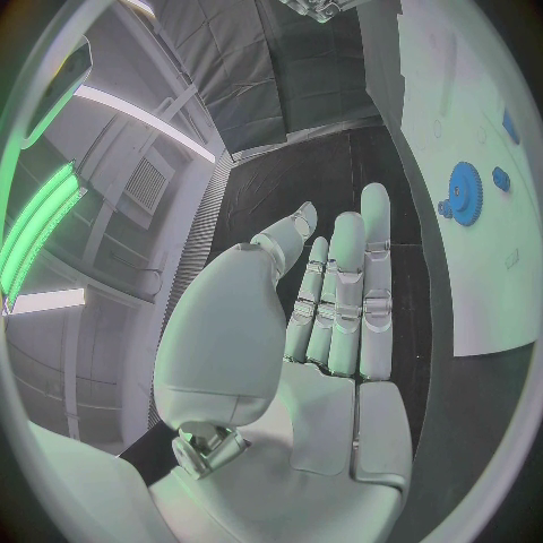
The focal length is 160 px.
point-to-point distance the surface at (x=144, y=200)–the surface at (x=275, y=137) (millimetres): 1654
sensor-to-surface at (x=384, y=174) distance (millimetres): 697
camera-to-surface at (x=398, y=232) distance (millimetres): 596
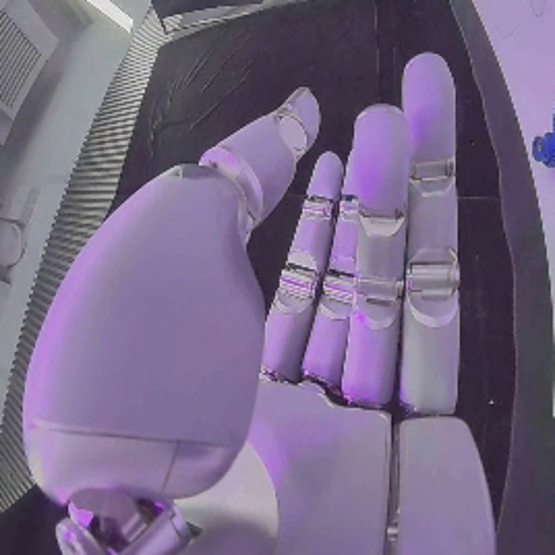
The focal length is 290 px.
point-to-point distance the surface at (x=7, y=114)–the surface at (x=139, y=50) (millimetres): 1010
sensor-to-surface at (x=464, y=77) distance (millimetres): 703
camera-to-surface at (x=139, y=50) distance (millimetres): 1310
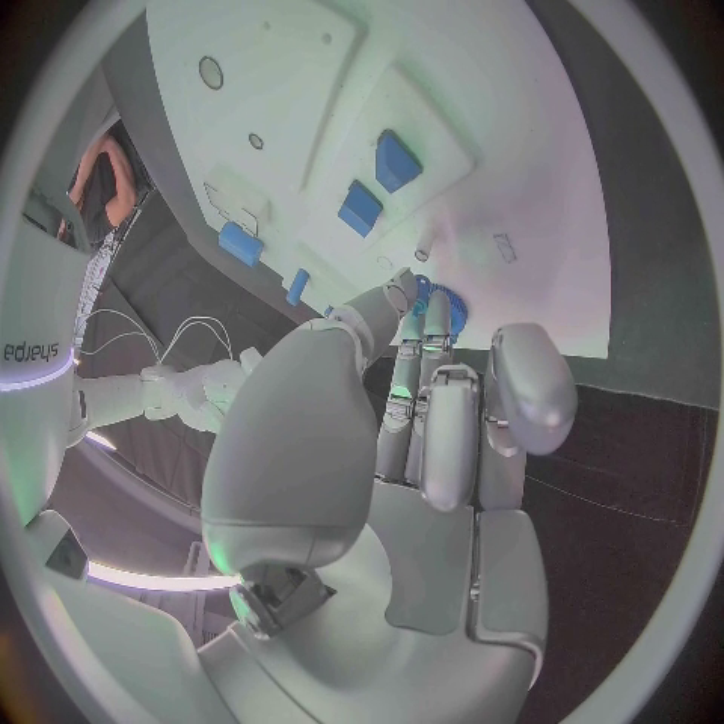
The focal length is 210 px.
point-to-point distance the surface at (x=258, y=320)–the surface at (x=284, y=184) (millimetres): 1179
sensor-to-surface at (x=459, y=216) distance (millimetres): 99
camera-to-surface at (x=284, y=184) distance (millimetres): 137
